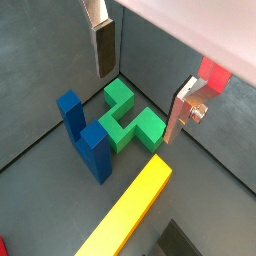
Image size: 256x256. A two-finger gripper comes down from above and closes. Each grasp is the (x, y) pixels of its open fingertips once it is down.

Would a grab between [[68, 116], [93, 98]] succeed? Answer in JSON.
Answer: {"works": false, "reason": "finger_hits_object"}

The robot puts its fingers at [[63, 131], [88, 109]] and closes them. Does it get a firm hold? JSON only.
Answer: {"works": true}

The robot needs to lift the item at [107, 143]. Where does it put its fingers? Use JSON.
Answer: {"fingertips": [[62, 129], [89, 114]]}

